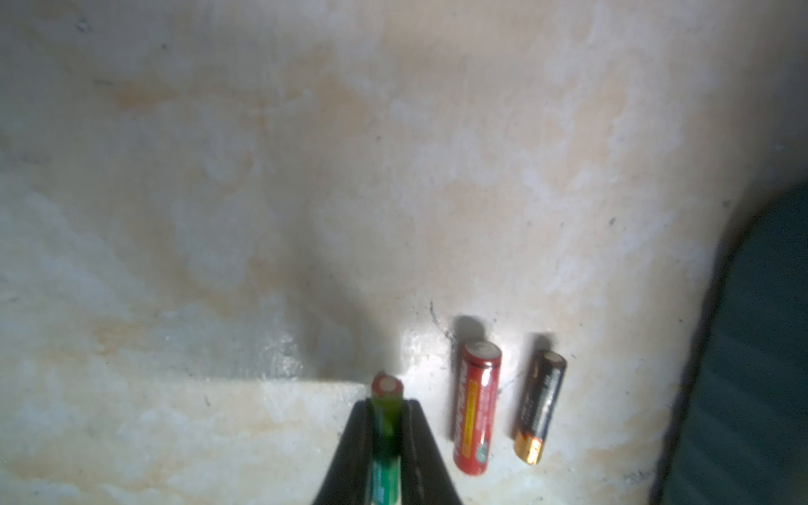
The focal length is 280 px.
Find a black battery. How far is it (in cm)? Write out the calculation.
Position in the image: (539, 406)
Endpoints: (522, 460), (553, 351)
Size in pixels = sqrt((553 - 522)**2 + (460 - 351)**2) = 113 px
Real size ~ 4.4 cm
Depth = focal length * real size / size in pixels = 280 * 4.4 / 113 = 10.9 cm
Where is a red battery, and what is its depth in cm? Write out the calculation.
Position in the image: (476, 406)
Endpoints: (468, 474), (483, 339)
Size in pixels = sqrt((483 - 468)**2 + (474 - 339)**2) = 136 px
Real size ~ 4.9 cm
Depth = focal length * real size / size in pixels = 280 * 4.9 / 136 = 10.1 cm
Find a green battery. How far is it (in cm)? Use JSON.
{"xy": [386, 420], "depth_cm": 8.2}
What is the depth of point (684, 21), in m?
0.088
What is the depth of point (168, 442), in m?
0.106
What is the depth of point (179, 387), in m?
0.101
